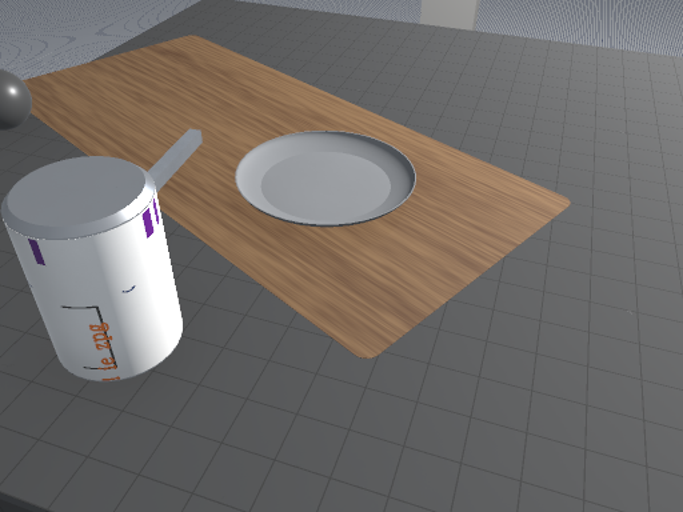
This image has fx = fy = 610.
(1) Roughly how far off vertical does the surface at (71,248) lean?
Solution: 0 deg
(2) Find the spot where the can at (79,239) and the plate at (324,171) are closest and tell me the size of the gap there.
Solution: 106 millimeters
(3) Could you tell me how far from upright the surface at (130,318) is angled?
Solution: 0 deg
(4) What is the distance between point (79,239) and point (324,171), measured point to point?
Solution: 280 millimeters
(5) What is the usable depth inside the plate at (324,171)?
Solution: 11 millimeters
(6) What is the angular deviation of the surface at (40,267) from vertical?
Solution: 0 deg
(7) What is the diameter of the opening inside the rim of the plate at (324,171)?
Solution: 149 millimeters
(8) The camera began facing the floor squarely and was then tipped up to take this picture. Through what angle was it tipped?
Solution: 51 deg
